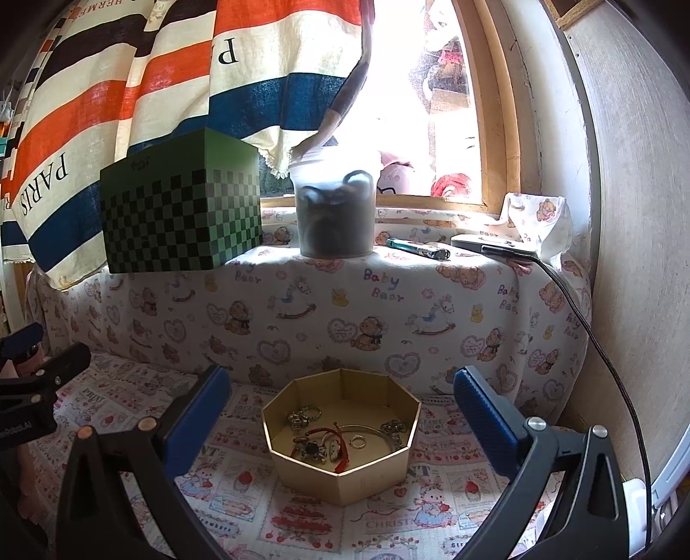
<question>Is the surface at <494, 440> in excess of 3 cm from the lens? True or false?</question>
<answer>True.</answer>
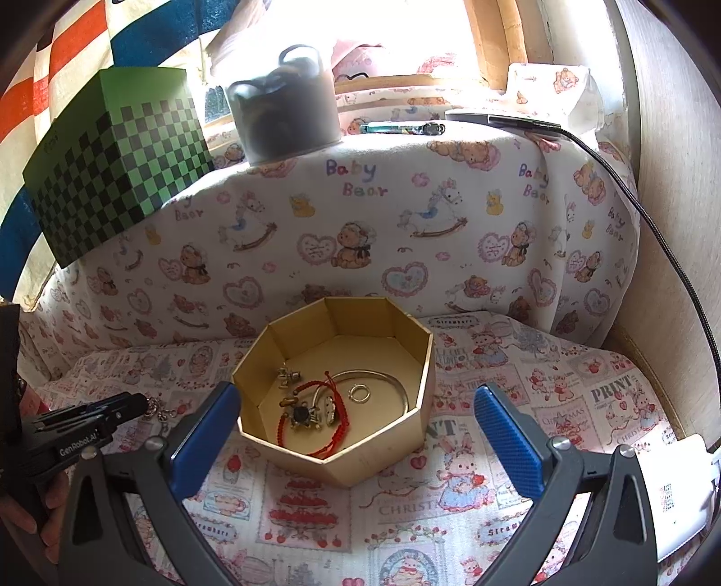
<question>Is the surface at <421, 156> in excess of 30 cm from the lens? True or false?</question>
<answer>False.</answer>
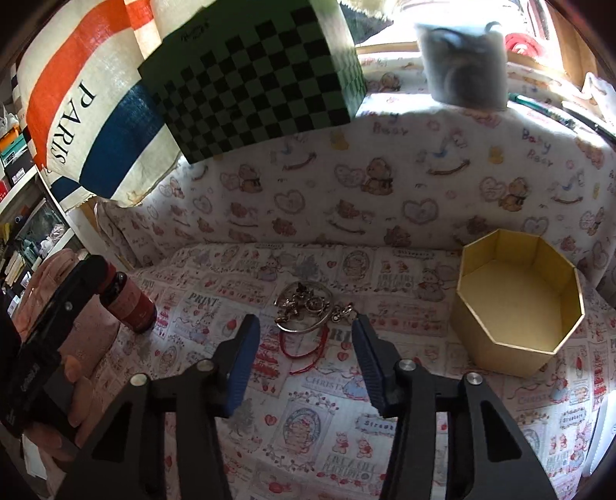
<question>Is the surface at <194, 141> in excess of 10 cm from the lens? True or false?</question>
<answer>True.</answer>
